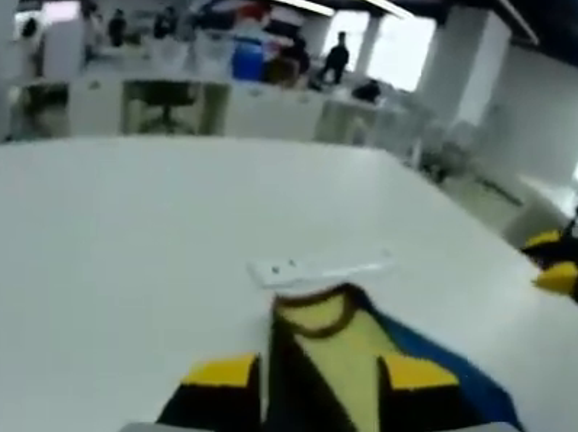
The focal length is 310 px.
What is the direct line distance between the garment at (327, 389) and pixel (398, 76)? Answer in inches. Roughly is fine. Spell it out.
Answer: Two hundred fifty-two inches
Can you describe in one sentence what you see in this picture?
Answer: My gripper's yellow-tipped fingers are over a small multicoloured garment on a white table, with a long white object beyond it and people and desks in the background.
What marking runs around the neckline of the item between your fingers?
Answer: A reddish-brown band
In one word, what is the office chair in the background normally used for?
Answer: Sitting
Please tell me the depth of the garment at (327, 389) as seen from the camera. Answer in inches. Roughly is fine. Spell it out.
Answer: Eleven inches
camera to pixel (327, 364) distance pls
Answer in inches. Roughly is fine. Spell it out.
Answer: Thirteen inches
